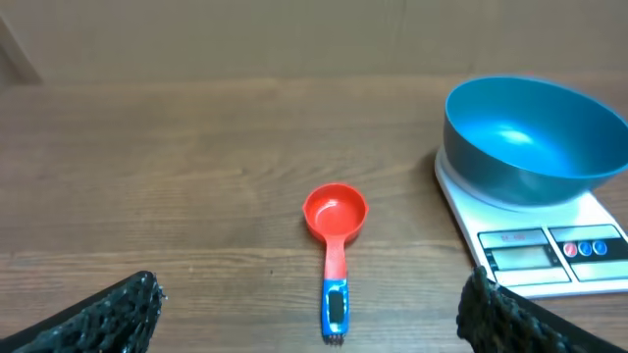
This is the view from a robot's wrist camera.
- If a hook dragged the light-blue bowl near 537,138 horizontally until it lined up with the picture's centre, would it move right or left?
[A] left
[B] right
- [A]
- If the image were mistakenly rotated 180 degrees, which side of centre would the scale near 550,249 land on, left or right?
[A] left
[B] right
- [A]
